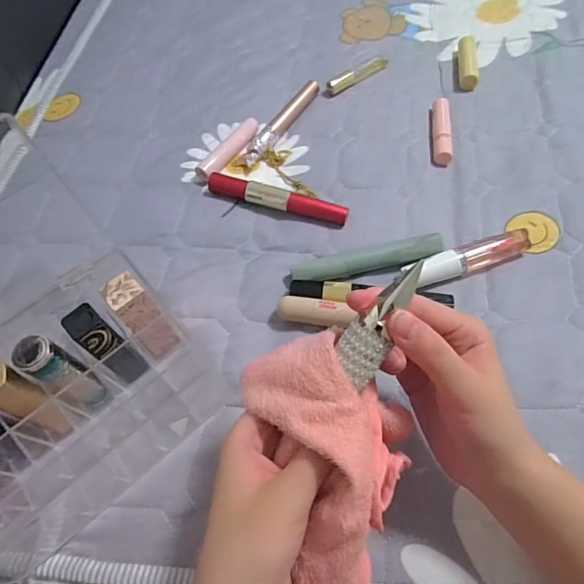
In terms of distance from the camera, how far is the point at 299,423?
0.682 feet

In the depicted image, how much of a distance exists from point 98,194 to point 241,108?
175 millimetres

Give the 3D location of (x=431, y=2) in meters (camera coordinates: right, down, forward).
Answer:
(0.171, -0.357, 0.545)

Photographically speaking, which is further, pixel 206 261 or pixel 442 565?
pixel 206 261

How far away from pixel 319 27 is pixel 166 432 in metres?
0.49

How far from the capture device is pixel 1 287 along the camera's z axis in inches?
14.79

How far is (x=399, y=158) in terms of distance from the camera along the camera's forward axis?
42.9 centimetres

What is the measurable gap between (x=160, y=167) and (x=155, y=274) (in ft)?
0.41

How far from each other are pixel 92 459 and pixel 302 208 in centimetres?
25.5

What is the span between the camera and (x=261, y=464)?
0.22 metres

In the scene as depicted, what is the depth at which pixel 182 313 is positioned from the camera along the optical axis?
1.165 ft

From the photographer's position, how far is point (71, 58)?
53.8 cm

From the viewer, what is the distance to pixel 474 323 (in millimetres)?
241

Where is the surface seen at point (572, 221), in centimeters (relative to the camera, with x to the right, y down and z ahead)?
(24.1, -6.1, 38.1)

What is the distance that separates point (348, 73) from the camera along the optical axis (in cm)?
47.2

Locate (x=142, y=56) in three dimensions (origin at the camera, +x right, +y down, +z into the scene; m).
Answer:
(-0.175, -0.277, 0.519)

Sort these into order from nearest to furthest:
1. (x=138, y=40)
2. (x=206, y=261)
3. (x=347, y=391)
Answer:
(x=347, y=391), (x=206, y=261), (x=138, y=40)

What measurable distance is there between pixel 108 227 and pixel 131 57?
24.3 centimetres

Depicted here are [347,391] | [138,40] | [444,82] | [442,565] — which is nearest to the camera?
[347,391]

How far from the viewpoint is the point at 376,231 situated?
0.39 m

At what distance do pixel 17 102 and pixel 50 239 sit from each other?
22.3 centimetres

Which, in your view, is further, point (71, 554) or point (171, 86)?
point (171, 86)

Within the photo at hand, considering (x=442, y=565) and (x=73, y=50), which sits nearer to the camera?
(x=442, y=565)
